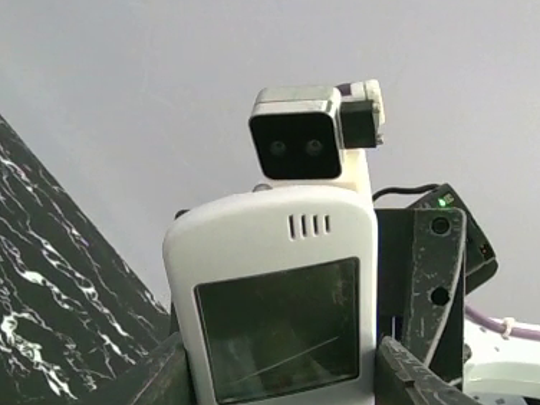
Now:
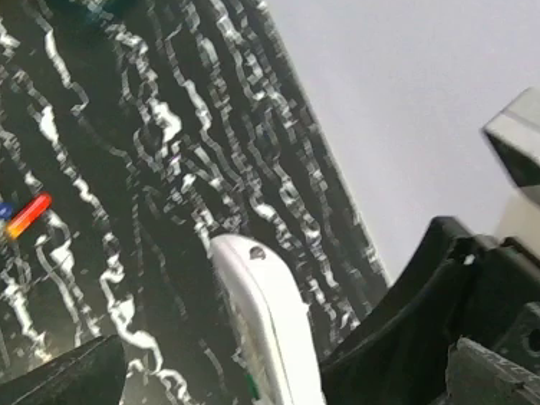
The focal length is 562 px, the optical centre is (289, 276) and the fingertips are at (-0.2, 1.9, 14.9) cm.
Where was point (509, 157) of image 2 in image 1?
[275, 132]
